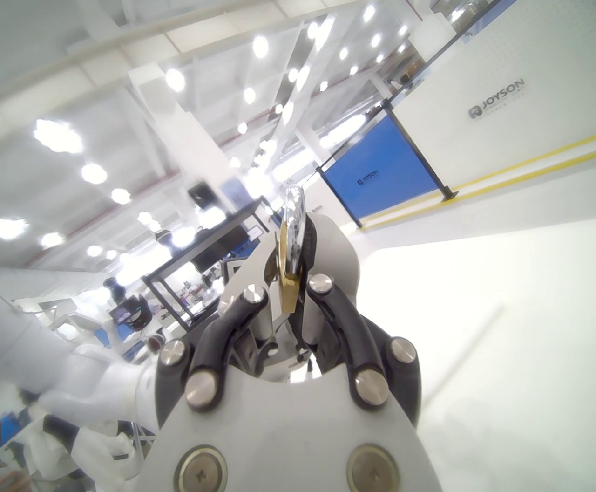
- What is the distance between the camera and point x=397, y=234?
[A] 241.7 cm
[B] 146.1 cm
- A
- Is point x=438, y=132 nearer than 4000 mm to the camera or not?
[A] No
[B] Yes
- B
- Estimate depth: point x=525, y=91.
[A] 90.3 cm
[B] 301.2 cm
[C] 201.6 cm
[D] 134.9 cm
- D
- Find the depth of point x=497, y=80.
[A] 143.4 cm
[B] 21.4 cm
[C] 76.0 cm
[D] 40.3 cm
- A
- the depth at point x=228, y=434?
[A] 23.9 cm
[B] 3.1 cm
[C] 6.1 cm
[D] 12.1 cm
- C
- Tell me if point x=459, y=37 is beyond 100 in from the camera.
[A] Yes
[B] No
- B
